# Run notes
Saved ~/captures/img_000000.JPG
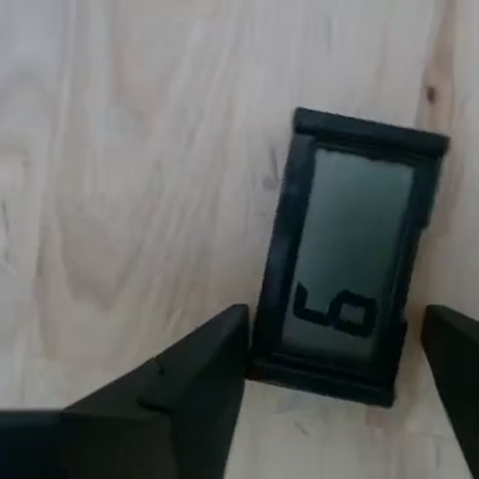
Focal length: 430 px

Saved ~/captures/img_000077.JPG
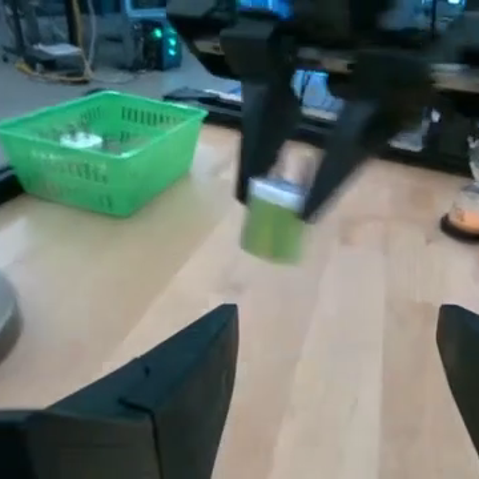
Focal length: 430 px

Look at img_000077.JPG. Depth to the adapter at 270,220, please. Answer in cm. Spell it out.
Twenty-one centimetres
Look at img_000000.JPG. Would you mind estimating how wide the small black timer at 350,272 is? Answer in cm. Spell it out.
Three centimetres
